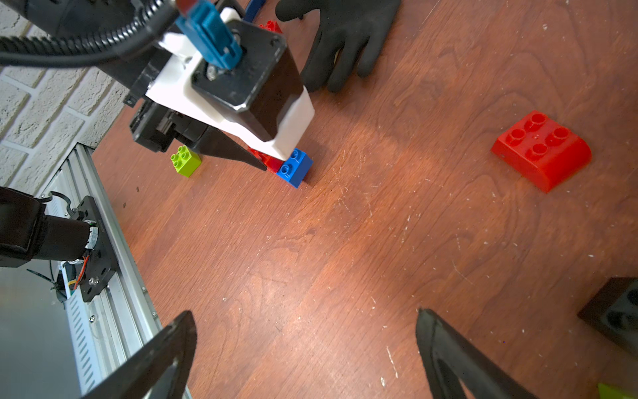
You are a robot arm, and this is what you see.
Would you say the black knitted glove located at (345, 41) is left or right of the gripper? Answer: right
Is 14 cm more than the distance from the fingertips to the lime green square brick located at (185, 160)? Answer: no
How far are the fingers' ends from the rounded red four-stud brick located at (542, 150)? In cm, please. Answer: 19.3 cm
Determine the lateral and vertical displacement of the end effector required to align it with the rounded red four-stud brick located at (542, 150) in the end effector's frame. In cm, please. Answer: 16.3 cm right; 4.4 cm up
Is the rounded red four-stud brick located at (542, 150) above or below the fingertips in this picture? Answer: above
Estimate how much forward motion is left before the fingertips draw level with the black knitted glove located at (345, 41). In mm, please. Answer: 248 mm
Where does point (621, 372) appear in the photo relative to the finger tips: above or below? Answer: below
